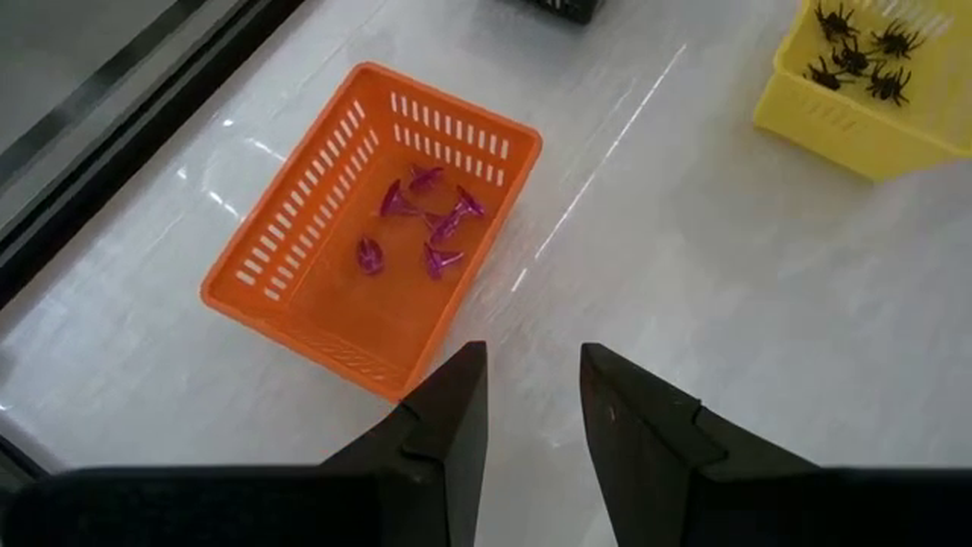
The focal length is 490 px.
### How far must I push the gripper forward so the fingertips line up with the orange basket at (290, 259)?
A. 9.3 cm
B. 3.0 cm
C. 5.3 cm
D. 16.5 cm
D. 16.5 cm

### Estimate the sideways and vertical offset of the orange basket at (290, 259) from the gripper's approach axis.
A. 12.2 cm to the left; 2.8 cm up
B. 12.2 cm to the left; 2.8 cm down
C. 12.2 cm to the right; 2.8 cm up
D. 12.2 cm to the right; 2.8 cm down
B. 12.2 cm to the left; 2.8 cm down

